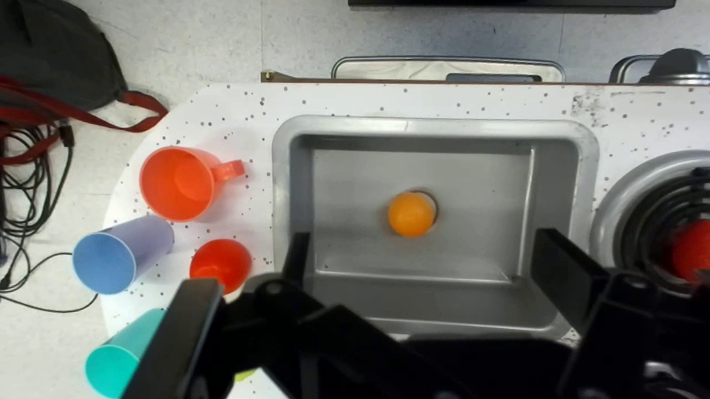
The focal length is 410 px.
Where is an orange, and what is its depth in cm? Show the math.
Position in the image: (412, 208)
Edge pixels: (388, 214), (435, 214)
Size in the image = 435 - 388 = 47 px
Actual size ≈ 4.2 cm
Depth = focal length · actual size / size in the image = 410 · 4.2 / 47 = 36.6 cm
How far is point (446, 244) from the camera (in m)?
0.404
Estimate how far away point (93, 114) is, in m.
0.976
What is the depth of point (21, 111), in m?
0.863
